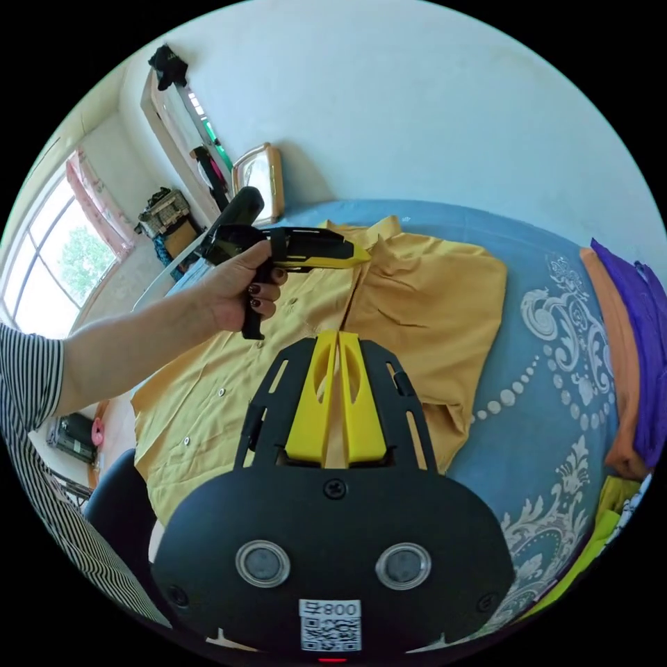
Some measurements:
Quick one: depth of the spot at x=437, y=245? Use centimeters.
34.4 cm.
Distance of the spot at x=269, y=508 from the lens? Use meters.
0.039 m.
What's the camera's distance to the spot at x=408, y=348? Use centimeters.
25.2 cm.
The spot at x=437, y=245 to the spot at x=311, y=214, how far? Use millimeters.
537 mm.
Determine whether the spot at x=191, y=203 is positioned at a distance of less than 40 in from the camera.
No.
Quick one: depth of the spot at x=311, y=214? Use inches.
26.4 in.
